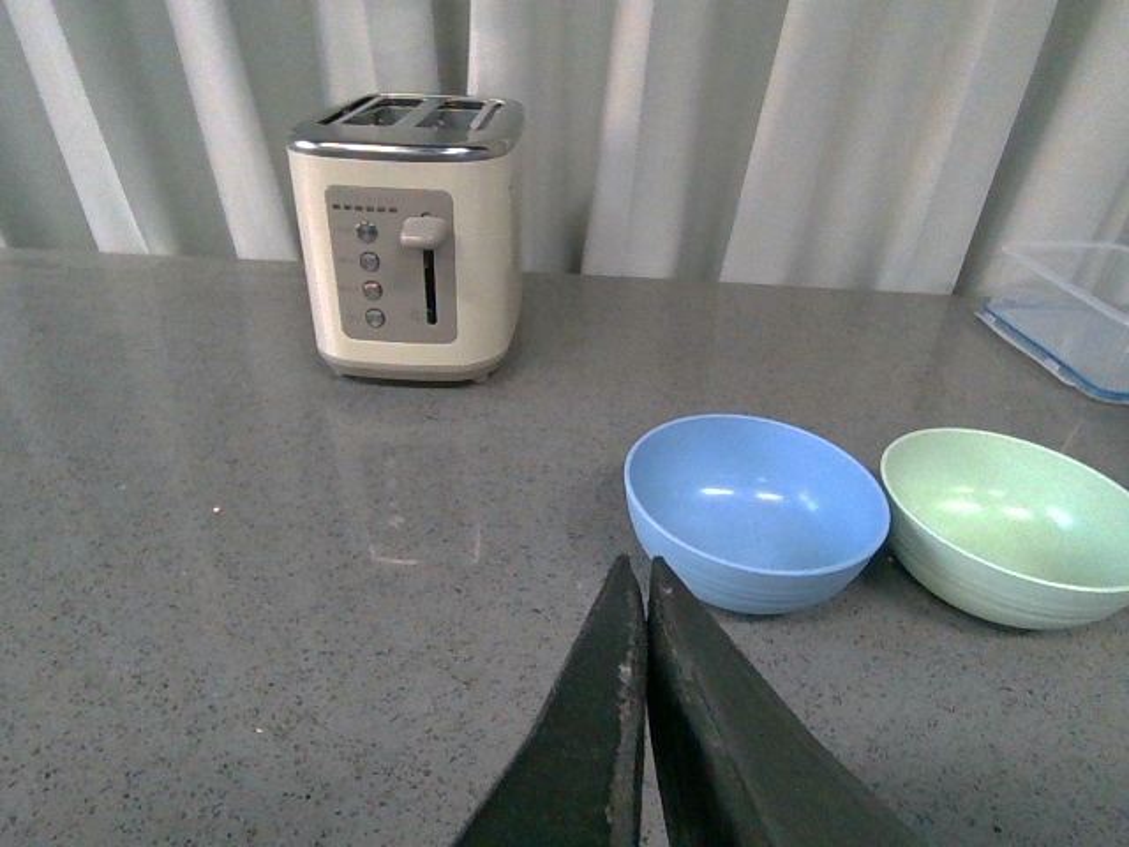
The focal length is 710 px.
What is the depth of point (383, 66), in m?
0.65
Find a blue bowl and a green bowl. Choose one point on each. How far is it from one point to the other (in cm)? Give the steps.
Blue bowl: at (757, 510), depth ≈ 40.5 cm
Green bowl: at (1009, 523), depth ≈ 40.4 cm
Offset in the image plane ≈ 14.7 cm
Depth offset = 40.5 − 40.4 = 0.1 cm
Total distance = √(offset in the image plane² + depth offset²) = √(14.7² + 0.1²) = 14.7 cm
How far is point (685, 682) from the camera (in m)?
0.07
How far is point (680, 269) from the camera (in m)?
0.78
